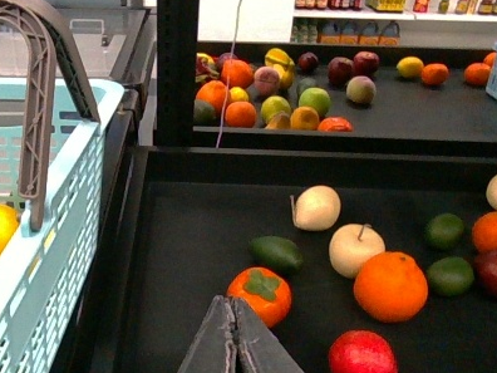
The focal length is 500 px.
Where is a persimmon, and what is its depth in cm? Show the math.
Position in the image: (260, 294)
Opposite edges: (238, 274), (288, 312)
Size in the image = √((288 − 238)² + (312 − 274)²) = 63 px
Physical size ≈ 8.3 cm
Depth = focal length × physical size / size in the image = 500 × 8.3 / 63 = 65.9 cm
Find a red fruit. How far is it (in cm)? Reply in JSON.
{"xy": [363, 364], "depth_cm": 56.3}
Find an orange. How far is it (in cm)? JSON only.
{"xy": [390, 285], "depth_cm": 67.2}
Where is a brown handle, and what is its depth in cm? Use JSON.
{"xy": [38, 89], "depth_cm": 26.4}
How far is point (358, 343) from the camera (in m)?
0.581
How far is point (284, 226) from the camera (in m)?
0.888
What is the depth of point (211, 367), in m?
0.077
